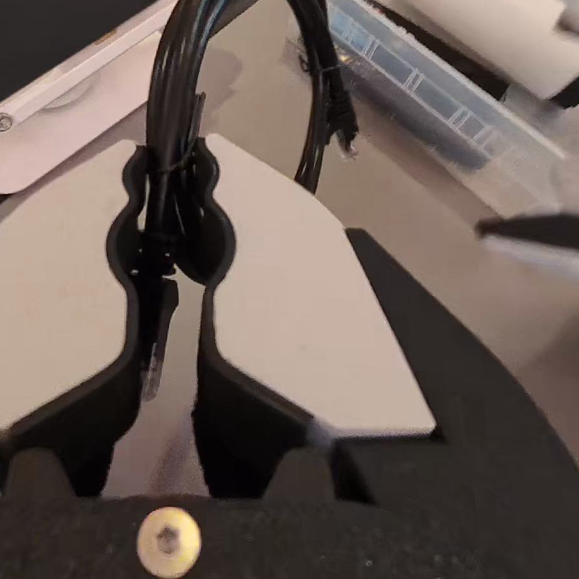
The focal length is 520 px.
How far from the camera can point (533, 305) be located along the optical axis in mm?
475

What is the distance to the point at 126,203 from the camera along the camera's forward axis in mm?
95

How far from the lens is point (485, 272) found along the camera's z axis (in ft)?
1.551

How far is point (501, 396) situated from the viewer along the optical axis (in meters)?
0.078

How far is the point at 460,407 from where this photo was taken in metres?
0.076

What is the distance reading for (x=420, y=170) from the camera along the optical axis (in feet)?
1.600

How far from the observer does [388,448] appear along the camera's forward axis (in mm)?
70

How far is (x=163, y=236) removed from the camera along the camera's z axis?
122 millimetres

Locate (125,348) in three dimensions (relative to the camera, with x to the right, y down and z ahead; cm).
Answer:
(-2.3, 0.8, 7.2)

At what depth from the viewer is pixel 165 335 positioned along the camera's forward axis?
140 millimetres

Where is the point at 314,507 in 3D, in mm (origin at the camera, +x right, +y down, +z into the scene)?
(1, 21, 59)
